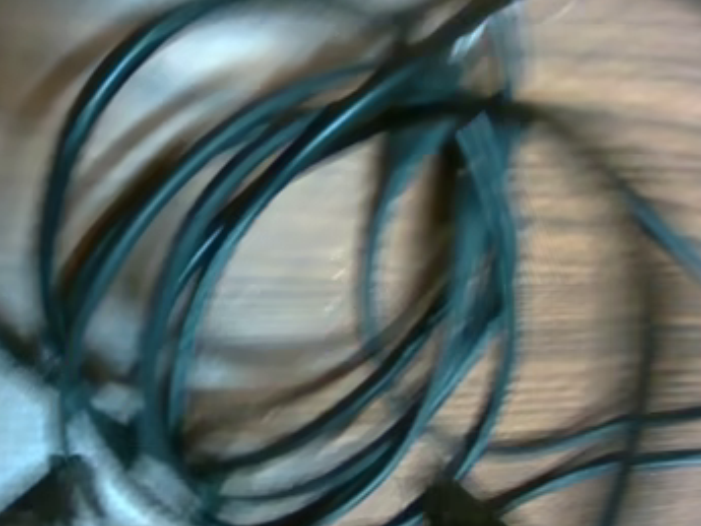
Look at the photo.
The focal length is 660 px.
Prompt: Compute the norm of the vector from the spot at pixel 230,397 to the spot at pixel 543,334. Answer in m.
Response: 0.095 meters

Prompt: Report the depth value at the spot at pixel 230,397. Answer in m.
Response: 0.171 meters

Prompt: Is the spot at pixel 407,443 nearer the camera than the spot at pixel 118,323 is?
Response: no

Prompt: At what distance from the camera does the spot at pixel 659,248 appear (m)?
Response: 0.210 meters

